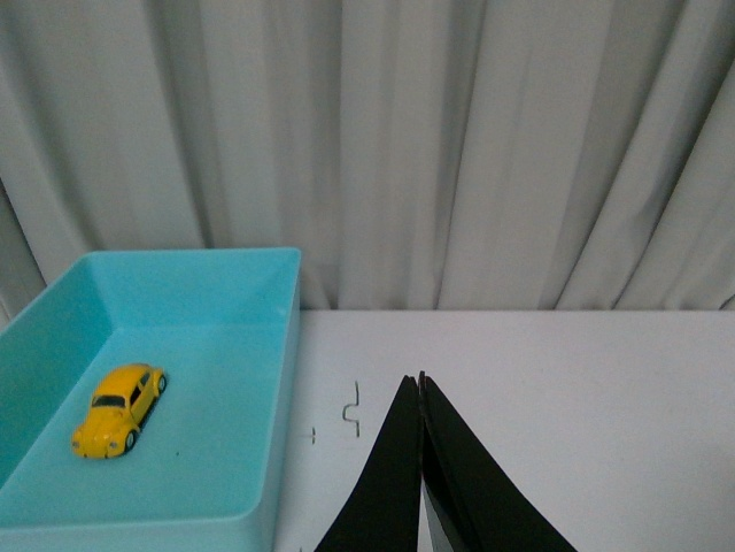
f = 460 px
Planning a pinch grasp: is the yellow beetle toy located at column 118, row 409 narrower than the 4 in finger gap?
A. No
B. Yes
B. Yes

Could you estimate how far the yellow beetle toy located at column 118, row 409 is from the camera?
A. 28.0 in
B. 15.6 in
B. 15.6 in

